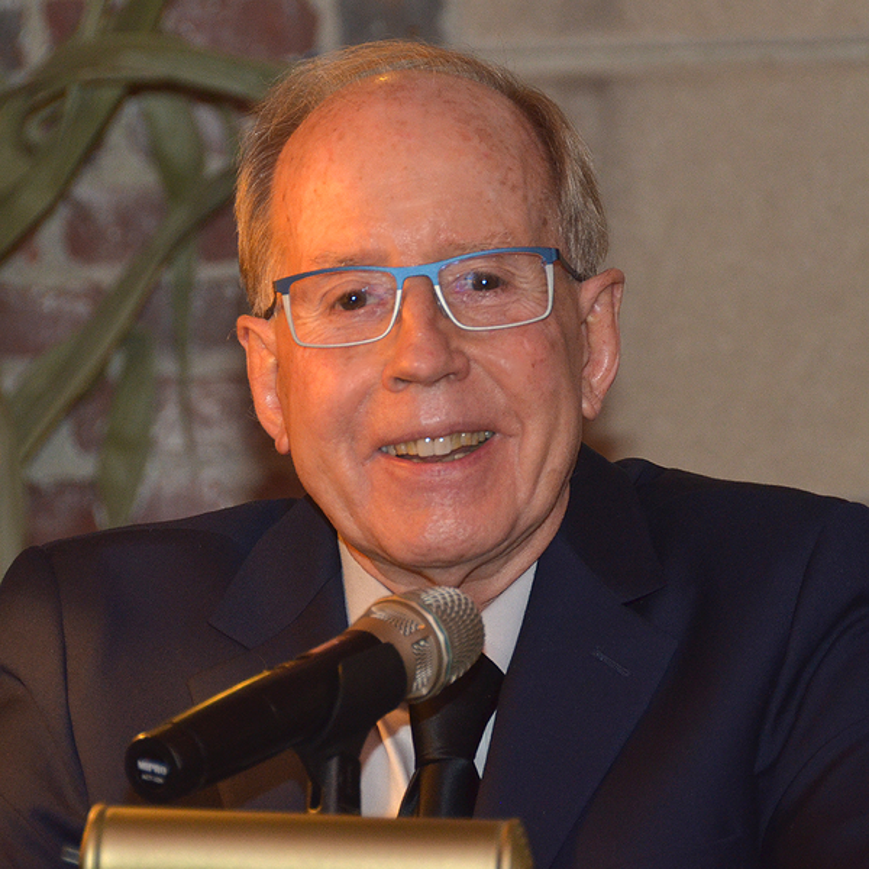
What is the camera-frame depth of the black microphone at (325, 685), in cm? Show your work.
Edges: (143, 798), (478, 611)
True size parallel to the image plane ≈ 15.5 cm
Apparent size = √((478 - 143)² + (798 - 611)²) = 384 px
Focal length ≈ 4920 px
Distance from the camera = focal length × true size / apparent size = 4920 × 15.5 / 384 = 198.6 cm
